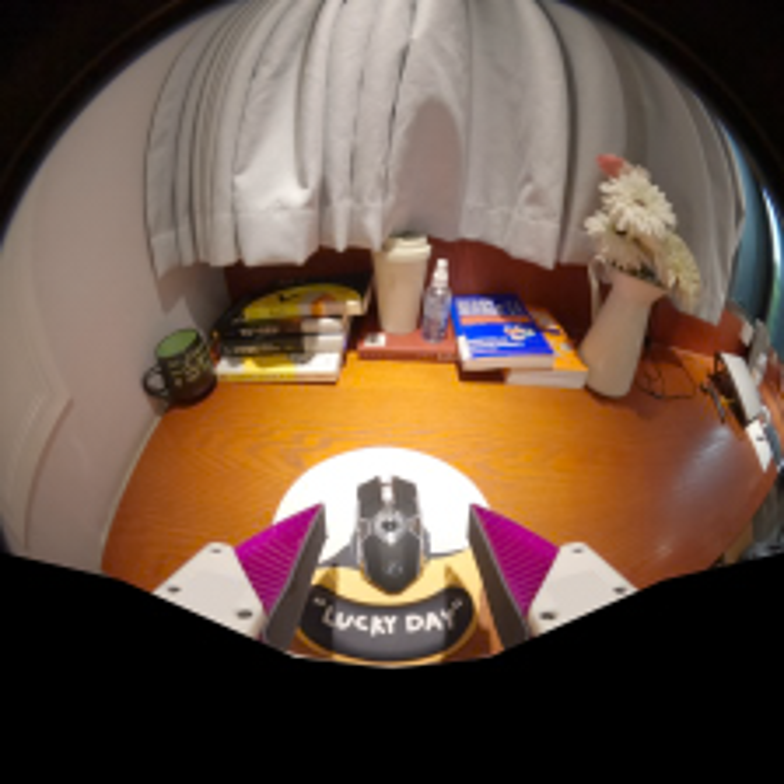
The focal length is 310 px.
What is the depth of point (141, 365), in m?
0.350
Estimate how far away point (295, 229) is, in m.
0.306
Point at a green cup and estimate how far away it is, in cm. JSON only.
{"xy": [180, 362], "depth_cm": 36.8}
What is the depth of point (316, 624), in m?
0.199
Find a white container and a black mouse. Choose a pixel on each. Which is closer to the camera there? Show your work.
White container: at (404, 281), depth ≈ 45.2 cm
Black mouse: at (390, 533), depth ≈ 24.8 cm
Comparison: 24.8 < 45.2
Closer to the camera: black mouse
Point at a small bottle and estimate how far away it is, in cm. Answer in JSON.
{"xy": [439, 302], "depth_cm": 45.3}
